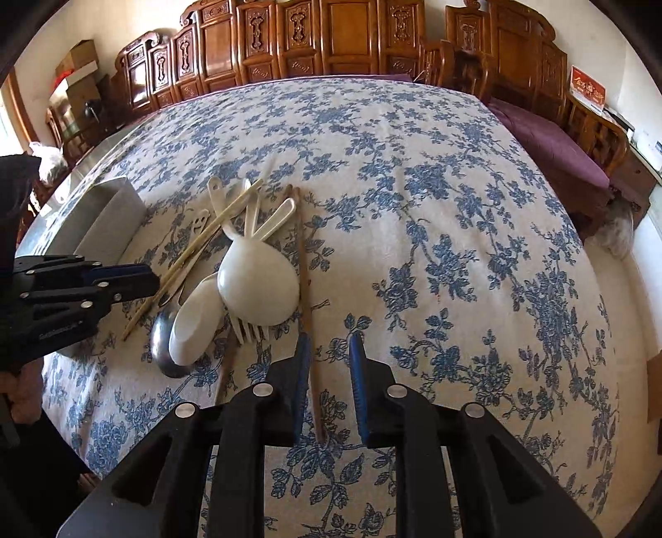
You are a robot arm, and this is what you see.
measured depth of the brown chopstick at 307,314: 0.162 m
the spot at pixel 229,255 depth value: 0.157 m
camera depth of the spot at pixel 338,104: 0.368 m
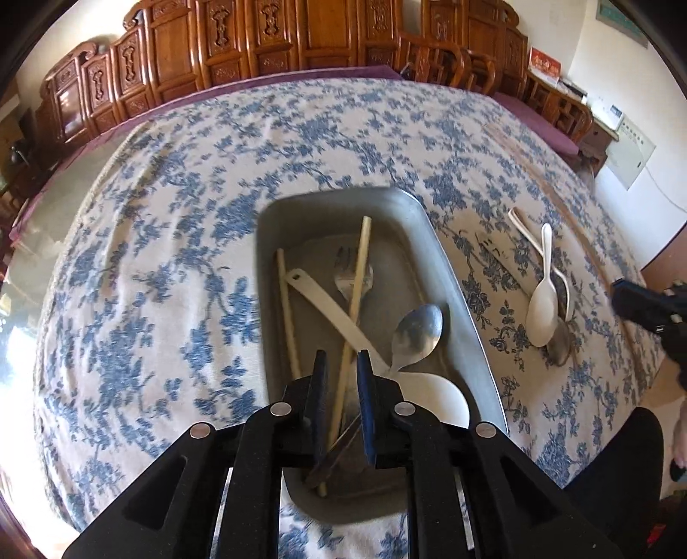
measured depth of the white spoon at 434,398: 0.152 m
the metal fork at 347,275 depth value: 0.192 m
camera depth of the spot at pixel 464,389: 0.154 m
